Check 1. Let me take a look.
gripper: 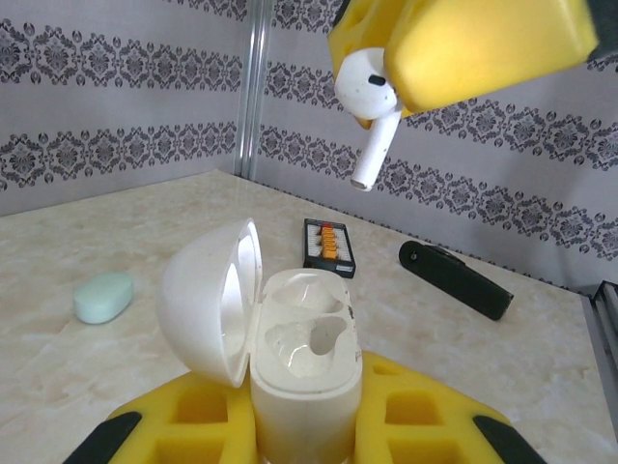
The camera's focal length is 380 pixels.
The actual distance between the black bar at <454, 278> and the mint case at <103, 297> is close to 0.405 metres.
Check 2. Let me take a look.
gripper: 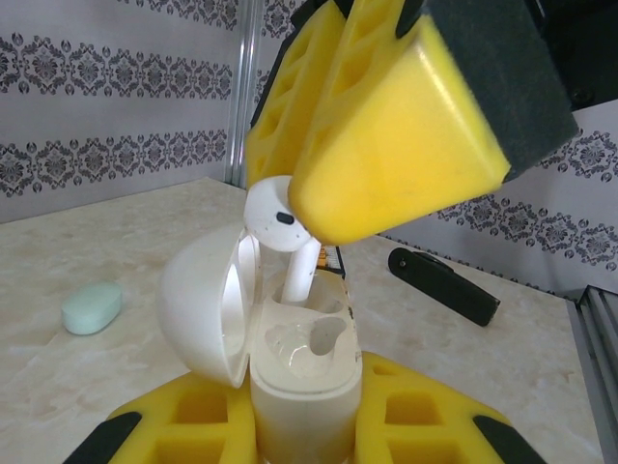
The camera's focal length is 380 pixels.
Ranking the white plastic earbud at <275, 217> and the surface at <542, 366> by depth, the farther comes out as the surface at <542, 366>.
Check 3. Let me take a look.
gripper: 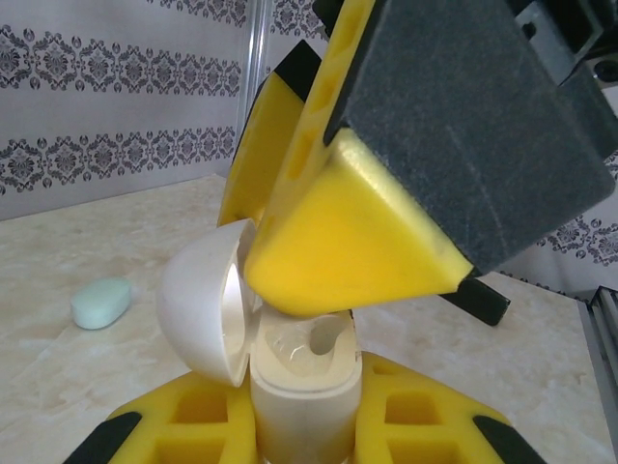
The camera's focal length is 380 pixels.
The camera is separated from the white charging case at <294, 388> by 0.060 metres.
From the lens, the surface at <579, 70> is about 0.072 metres away.
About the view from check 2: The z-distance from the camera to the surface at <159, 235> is 0.548 metres.
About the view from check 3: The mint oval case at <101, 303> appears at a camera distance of 0.344 metres.
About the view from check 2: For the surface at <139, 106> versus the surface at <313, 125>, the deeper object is the surface at <139, 106>.
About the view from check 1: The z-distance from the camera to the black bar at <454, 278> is 0.491 metres.
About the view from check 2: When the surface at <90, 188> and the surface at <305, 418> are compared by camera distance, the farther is the surface at <90, 188>.
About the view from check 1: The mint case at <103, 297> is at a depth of 0.344 metres.
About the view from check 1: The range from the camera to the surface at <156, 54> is 0.621 metres.
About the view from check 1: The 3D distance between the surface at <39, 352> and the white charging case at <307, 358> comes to 0.325 metres.
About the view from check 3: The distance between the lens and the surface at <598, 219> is 0.591 metres.
